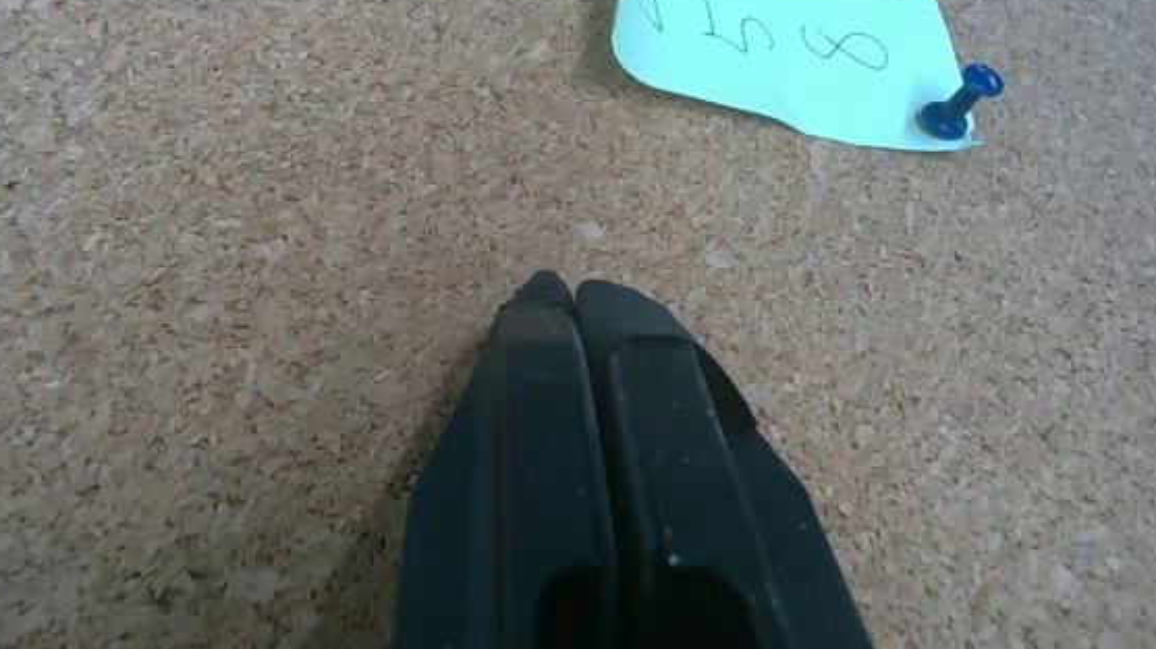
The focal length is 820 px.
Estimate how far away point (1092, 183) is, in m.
0.15
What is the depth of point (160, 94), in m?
0.12
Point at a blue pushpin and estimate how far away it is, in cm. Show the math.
Location: (964, 108)
Endpoints: (931, 133), (994, 70)
Size in the image = sqrt((994 - 931)^2 + (133 - 70)^2) = 89 px
Actual size ≈ 1.4 cm
Depth = focal length * actual size / size in the image = 820 * 1.4 / 89 = 12.9 cm
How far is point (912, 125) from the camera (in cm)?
14.5
